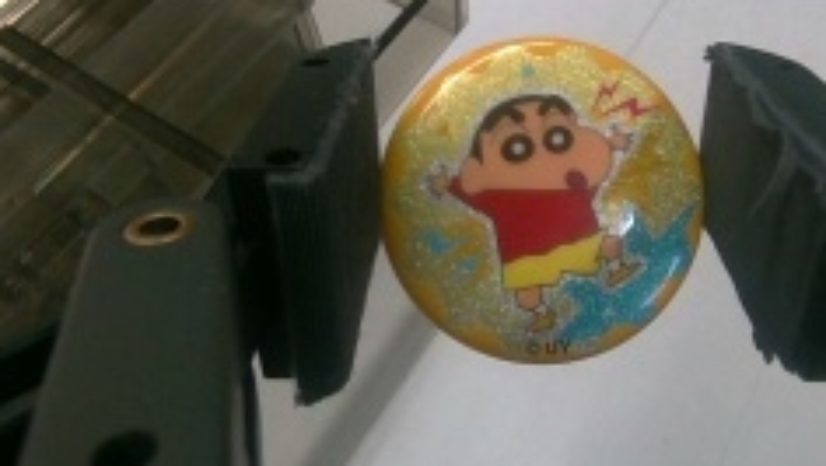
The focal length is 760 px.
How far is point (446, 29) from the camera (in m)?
0.211
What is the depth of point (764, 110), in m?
0.088
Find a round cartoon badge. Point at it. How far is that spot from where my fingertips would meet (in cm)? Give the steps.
Where the fingertips would meet: at (523, 142), depth ≈ 10.8 cm
Round cartoon badge: at (544, 166), depth ≈ 9.3 cm
Ahead = object depth − fingertip depth = 9.3 − 10.8 = -1.5 cm
Right of the fingertips ≈ 0.2 cm
Down from the fingertips ≈ 0.4 cm
Distance = √(ahead² + right² + down²) = √((-1.5)² + 0.2² + 0.4²) = 1.6 cm
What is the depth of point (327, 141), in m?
0.079
